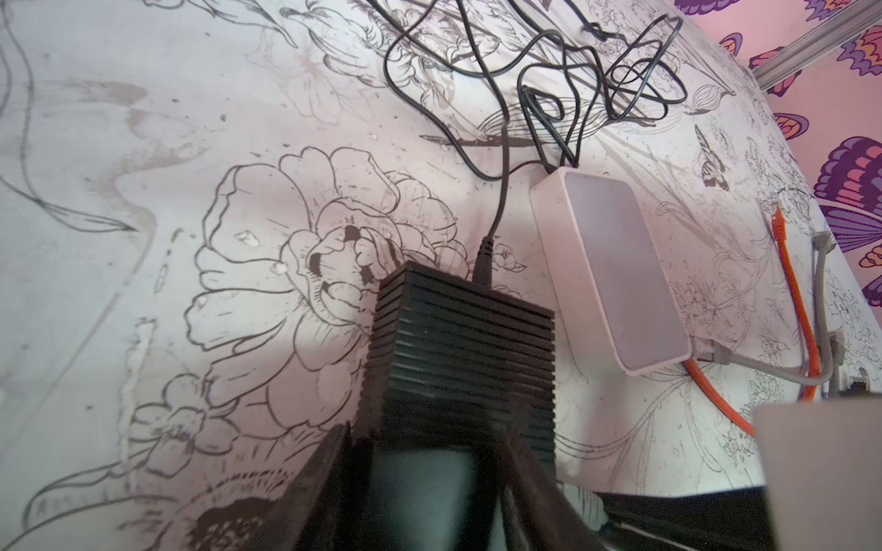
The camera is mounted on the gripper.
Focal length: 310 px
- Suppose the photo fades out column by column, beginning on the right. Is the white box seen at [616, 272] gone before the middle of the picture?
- yes
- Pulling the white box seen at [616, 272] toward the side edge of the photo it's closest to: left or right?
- right
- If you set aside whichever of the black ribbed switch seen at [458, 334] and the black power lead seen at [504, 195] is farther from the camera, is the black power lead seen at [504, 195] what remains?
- no
